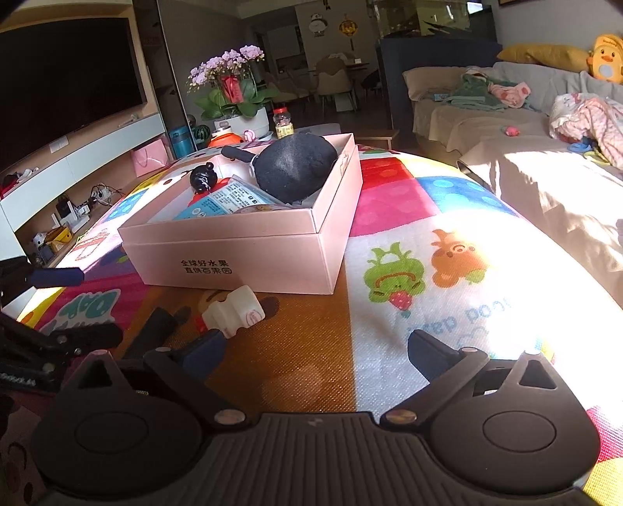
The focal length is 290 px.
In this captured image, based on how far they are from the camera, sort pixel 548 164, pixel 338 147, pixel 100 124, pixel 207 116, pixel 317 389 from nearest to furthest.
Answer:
pixel 317 389 → pixel 338 147 → pixel 548 164 → pixel 207 116 → pixel 100 124

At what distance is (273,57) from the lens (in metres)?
4.802

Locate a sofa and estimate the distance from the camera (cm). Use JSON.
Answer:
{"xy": [545, 175], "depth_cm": 49.4}

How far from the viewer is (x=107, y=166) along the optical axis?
5.862 ft

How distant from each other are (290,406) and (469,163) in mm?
943

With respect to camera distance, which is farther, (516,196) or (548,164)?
(516,196)

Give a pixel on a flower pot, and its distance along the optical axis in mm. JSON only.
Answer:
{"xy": [238, 97], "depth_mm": 1115}

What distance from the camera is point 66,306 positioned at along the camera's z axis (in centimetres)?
26.2

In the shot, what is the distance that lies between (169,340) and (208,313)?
0.171 feet

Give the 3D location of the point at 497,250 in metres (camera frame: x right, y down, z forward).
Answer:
(0.142, -0.010, 0.195)

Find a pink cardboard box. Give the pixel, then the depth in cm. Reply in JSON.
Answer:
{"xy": [249, 253], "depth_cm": 19.7}

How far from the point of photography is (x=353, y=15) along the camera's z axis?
3.854m

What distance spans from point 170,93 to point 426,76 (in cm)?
229.4

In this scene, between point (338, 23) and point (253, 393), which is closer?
point (253, 393)

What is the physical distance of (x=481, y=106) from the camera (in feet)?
3.314

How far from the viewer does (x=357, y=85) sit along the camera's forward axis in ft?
11.844

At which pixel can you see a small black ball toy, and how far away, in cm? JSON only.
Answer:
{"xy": [203, 178], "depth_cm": 28.2}

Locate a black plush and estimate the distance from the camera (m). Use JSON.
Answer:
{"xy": [294, 165], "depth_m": 0.279}

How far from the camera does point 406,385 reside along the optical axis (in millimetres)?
138

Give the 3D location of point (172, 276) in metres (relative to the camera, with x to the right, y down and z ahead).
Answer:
(-0.128, 0.012, 0.238)

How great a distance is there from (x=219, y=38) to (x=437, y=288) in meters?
4.794

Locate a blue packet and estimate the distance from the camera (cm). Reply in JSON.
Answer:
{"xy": [222, 200], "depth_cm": 25.4}

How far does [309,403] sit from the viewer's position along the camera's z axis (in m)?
0.142
